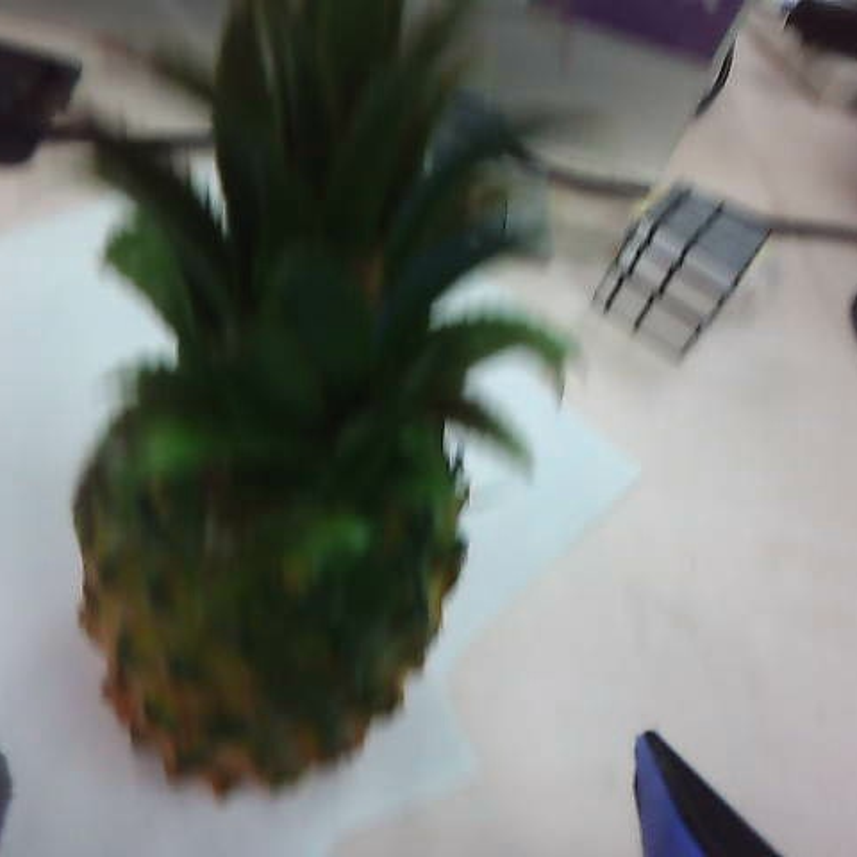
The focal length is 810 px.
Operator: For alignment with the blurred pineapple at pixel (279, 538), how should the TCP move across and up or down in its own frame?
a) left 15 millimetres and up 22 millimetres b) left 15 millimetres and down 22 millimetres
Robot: b)
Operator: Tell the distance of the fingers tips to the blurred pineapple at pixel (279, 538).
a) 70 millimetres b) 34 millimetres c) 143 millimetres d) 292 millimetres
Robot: a)
